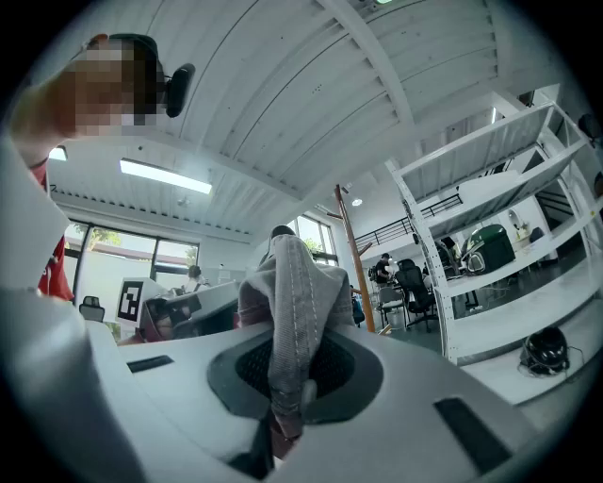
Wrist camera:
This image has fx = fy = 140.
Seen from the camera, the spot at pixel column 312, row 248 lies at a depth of 569.6 centimetres.
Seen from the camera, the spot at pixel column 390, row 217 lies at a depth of 566.3 centimetres.
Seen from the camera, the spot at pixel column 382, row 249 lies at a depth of 588.7 centimetres.
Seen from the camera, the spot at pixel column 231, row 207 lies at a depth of 245.0 centimetres.
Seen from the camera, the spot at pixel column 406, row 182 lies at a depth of 90.1 centimetres.
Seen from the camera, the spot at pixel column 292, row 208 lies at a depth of 243.4 centimetres.
